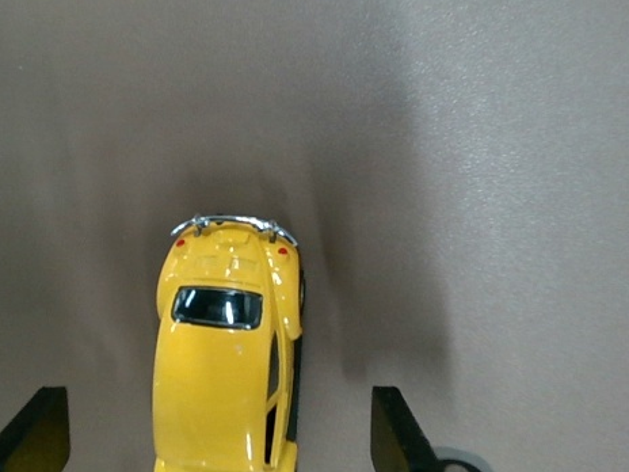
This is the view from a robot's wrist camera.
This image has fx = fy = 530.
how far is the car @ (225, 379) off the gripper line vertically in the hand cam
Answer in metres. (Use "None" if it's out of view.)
up by 0.013
